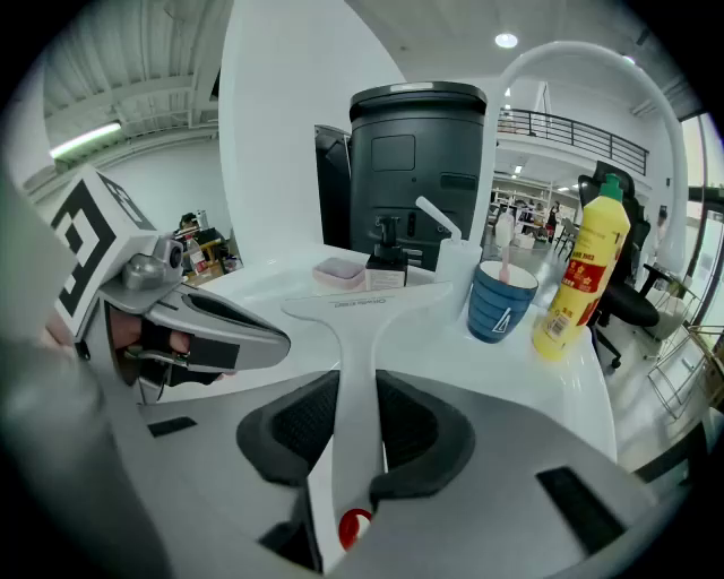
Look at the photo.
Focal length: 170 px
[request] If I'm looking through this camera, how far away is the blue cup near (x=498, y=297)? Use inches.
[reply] 6.2
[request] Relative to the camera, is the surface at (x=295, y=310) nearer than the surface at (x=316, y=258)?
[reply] yes
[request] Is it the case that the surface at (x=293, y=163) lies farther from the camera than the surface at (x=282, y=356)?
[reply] yes
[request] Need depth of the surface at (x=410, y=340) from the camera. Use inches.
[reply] 10.1
